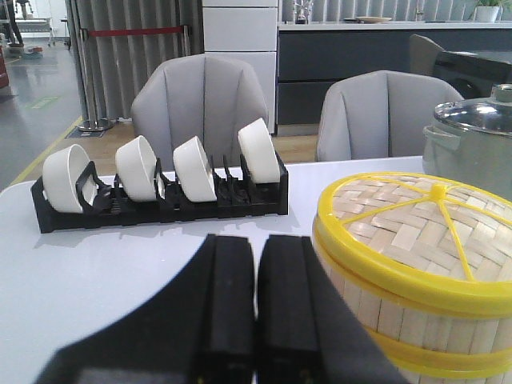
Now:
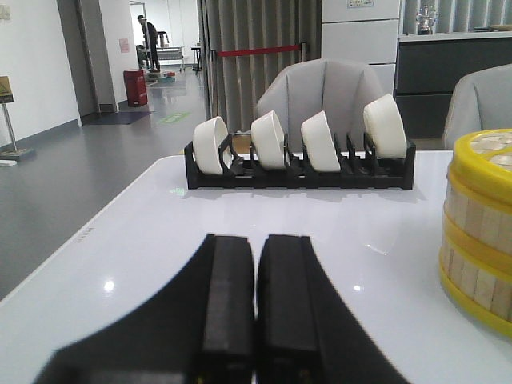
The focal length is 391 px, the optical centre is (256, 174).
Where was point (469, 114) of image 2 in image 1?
[338, 122]
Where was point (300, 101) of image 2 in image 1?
[180, 99]
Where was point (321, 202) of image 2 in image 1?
[197, 238]
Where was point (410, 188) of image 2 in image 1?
[286, 213]
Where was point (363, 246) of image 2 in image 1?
hidden
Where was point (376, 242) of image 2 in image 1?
hidden
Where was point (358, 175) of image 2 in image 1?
[234, 204]
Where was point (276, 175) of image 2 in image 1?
[147, 210]
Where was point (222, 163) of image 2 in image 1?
[82, 200]
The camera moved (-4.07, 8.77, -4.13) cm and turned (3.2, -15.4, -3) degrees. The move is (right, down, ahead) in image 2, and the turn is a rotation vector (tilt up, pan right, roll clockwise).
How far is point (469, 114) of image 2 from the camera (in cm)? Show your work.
In image 1: (338, 122)
Lens distortion: small
Corrected for the turn = (338, 122) rotated by (-3.2, 15.4, 3) degrees = (459, 148)
Parallax in y = 148 − 114 = 34 px
Pixels from centre = 148 − 174 = -26 px
Depth = (focal length × move down − pixels from centre × move ahead) ÷ parallax = (391 × 8.77 − (-26) × (-4.13)) ÷ 34 = (3429.07 − 107.38) ÷ 34 = 3321.69 ÷ 34 = 97.7 cm
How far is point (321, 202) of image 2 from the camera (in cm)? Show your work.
In image 1: (197, 238)
Lens distortion: small
Corrected for the turn = (197, 238) rotated by (-3.2, 15.4, 3) degrees = (299, 260)
Parallax in y = 260 − 202 = 58 px
Pixels from centre = 260 − 174 = 86 px
Depth = (focal length × move down − pixels from centre × move ahead) ÷ parallax = (391 × 8.77 − 86 × (-4.13)) ÷ 58 = (3429.07 − (-355.18)) ÷ 58 = 3784.25 ÷ 58 = 65.2 cm
